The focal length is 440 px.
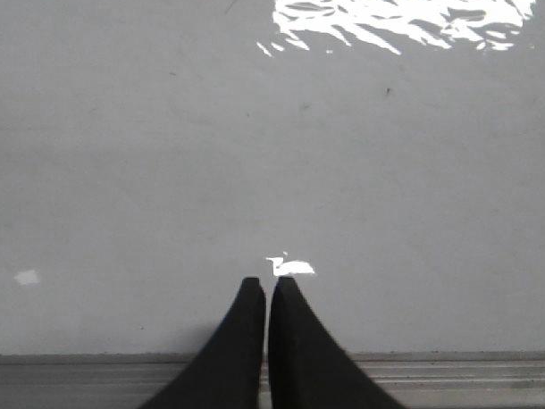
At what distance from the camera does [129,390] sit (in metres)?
0.154

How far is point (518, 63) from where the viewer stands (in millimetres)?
167

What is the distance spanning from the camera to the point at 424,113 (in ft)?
0.541

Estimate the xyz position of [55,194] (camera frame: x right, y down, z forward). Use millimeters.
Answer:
(-76, -4, 156)

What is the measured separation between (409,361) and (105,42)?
160mm

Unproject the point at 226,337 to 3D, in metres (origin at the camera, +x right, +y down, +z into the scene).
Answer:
(-0.009, 0.025, 0.084)

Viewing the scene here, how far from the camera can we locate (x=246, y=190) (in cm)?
16.0

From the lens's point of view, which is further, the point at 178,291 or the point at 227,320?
the point at 178,291

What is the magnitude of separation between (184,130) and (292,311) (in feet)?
0.294

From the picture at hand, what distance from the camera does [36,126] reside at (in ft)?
0.513

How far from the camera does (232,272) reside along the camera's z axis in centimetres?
15.9

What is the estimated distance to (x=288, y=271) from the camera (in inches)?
6.36

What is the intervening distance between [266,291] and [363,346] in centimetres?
7.4

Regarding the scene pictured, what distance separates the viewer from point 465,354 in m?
0.164

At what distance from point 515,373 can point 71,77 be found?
19.2 centimetres

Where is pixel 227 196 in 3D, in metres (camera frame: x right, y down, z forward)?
(-0.016, -0.003, 0.160)

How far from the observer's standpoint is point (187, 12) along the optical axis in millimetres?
162

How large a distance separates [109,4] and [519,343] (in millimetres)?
194

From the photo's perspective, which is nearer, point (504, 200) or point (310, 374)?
point (310, 374)

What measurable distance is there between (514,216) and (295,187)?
0.082 m
